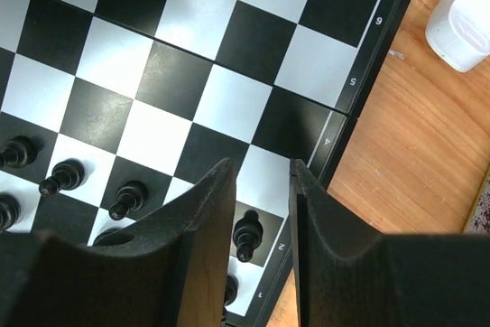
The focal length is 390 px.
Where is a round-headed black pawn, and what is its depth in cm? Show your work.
Position in the image: (66, 178)
Endpoints: (40, 183), (84, 170)
Size in pixels = sqrt((84 - 40)^2 + (183 - 170)^2) = 46 px
True size: about 2.3 cm
Distance = focal length * true size / size in pixels = 390 * 2.3 / 46 = 19.5 cm
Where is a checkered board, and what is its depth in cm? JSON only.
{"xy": [172, 47], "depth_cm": 19.1}
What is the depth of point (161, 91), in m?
0.20
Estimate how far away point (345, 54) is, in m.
0.19
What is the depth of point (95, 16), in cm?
18.9
